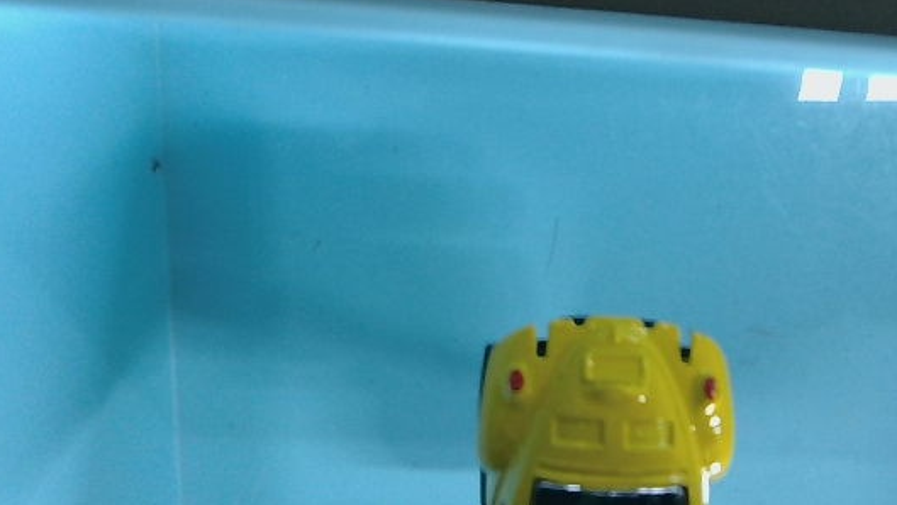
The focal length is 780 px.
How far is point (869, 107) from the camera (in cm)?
21.0
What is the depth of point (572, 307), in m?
0.23
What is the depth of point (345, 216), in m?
0.21
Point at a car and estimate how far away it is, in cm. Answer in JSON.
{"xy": [607, 436], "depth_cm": 13.0}
